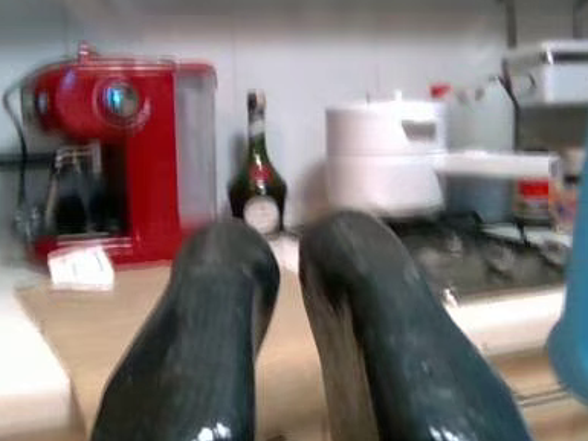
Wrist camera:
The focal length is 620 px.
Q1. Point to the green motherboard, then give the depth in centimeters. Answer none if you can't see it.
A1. none

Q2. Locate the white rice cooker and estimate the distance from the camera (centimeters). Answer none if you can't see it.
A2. (384, 154), 85 centimetres

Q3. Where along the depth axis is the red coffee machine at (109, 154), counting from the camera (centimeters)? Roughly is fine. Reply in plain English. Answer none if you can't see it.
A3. The camera's distance to the red coffee machine at (109, 154) comes out to 76 centimetres.

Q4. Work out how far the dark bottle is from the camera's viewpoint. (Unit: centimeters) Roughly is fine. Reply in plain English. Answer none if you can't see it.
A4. The dark bottle is at a depth of 90 centimetres.

